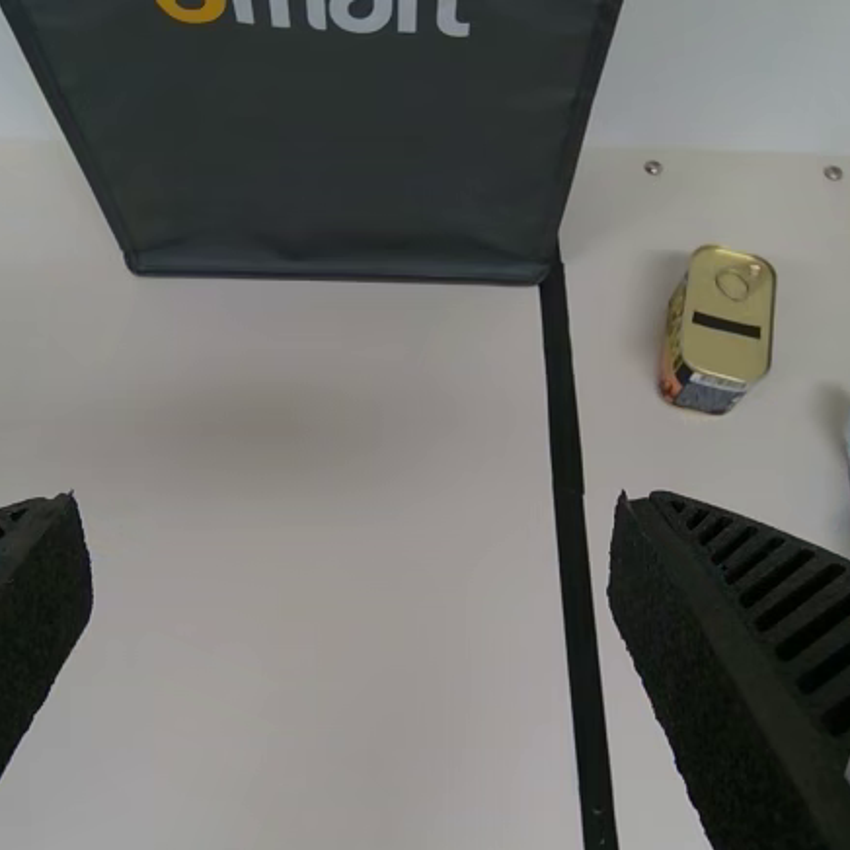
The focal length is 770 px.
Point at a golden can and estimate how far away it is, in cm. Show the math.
Location: (722, 310)
Opposite edges: (709, 411), (729, 251)
Size in pixels = sqrt((729 - 709)^2 + (411 - 251)^2) = 161 px
Real size: about 10.7 cm
Depth = focal length * real size / size in pixels = 770 * 10.7 / 161 = 51.2 cm
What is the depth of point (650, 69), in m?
0.54
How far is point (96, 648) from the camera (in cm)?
42.8
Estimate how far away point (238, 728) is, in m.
0.41
